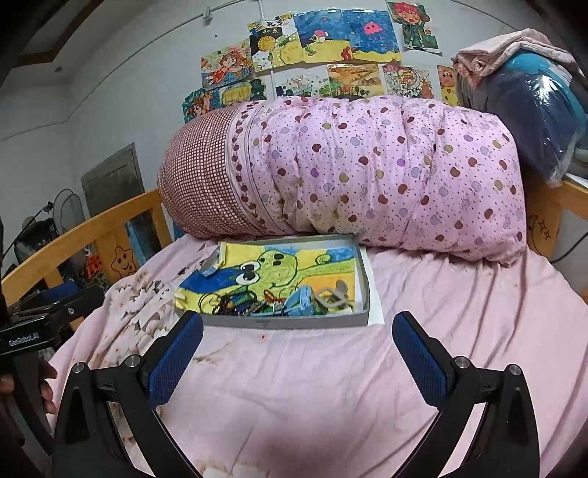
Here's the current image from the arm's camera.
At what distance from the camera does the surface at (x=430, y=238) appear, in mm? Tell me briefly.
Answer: Relative to the camera, the surface at (x=430, y=238) sits at a depth of 394 millimetres.
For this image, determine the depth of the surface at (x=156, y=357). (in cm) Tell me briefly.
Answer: The camera sees the surface at (x=156, y=357) at a depth of 6.7 centimetres.
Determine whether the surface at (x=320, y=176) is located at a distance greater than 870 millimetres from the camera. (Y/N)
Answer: N.
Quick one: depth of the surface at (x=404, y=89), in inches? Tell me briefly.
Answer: In camera coordinates, the surface at (x=404, y=89) has a depth of 32.0 inches.
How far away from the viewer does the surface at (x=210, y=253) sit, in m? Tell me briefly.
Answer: From the viewpoint of this photo, the surface at (x=210, y=253) is 0.611 metres away.
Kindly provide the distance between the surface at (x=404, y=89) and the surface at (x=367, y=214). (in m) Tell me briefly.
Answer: A string stretched from the surface at (x=404, y=89) to the surface at (x=367, y=214) would measure 0.894 metres.
